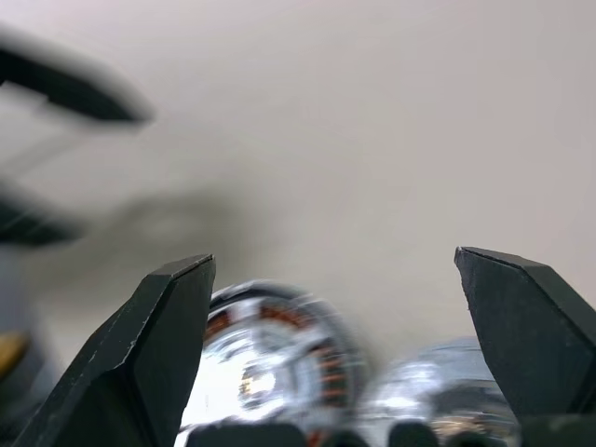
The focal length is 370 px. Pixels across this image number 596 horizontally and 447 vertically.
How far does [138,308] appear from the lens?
0.224 feet

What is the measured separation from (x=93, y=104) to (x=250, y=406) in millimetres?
162

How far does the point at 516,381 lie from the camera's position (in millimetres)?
75

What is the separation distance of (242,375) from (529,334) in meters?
0.134

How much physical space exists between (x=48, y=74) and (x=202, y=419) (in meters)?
0.177

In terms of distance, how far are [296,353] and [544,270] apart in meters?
0.124

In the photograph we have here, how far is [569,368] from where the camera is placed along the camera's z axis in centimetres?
6.3

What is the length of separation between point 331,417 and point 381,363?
3.3cm

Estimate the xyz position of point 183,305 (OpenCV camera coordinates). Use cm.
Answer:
(-2.4, 1.7, 7.8)

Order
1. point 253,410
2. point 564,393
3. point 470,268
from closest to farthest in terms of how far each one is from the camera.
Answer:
1. point 564,393
2. point 470,268
3. point 253,410

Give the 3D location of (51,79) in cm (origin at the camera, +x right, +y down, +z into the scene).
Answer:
(-11.5, -6.9, 17.1)

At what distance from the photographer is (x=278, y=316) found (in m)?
0.186

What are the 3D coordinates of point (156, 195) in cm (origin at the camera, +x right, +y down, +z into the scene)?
(-8.8, -2.0, 23.3)

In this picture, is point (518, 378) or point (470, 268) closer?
point (518, 378)

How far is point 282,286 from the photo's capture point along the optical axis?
0.194 m

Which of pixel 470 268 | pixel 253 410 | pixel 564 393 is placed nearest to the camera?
pixel 564 393

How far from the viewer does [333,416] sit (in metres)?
0.162

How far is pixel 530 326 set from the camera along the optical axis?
2.85 inches

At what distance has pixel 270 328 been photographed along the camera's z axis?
0.184 metres

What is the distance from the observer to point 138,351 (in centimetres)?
6.1

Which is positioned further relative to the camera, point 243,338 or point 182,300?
point 243,338

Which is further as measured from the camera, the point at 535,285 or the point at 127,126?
the point at 127,126
